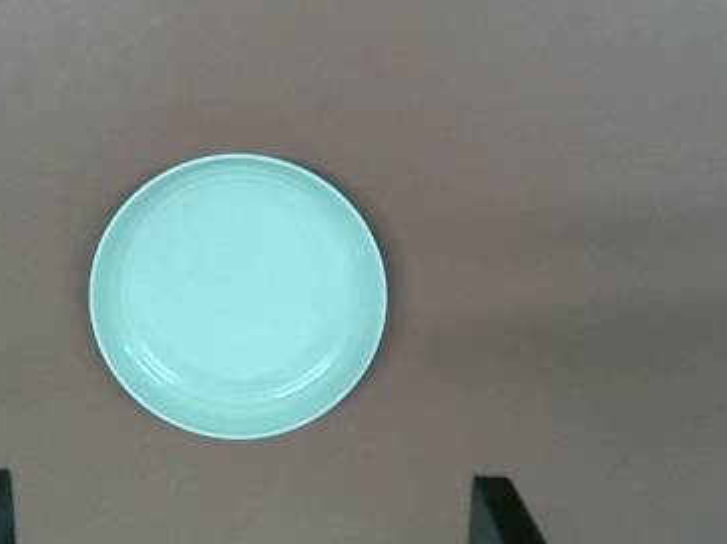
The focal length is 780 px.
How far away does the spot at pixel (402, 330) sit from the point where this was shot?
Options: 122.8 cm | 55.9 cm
55.9 cm
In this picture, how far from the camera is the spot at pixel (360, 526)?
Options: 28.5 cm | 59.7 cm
59.7 cm
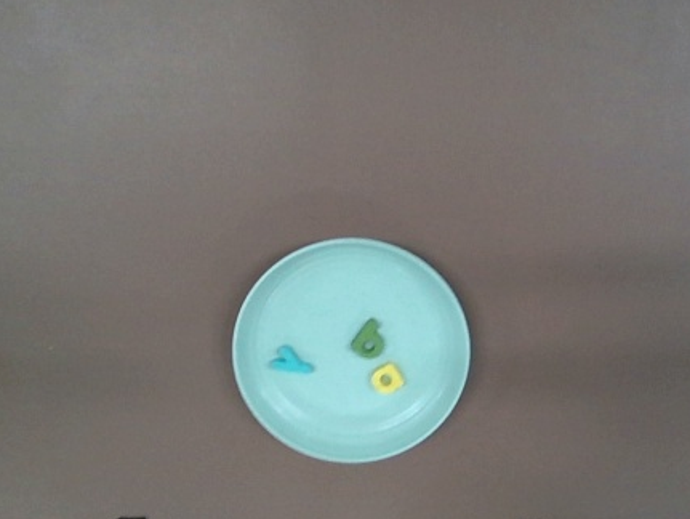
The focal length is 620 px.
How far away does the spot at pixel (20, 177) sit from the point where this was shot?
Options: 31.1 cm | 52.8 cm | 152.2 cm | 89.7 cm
52.8 cm
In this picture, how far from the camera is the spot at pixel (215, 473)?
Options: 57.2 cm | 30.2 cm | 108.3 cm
57.2 cm
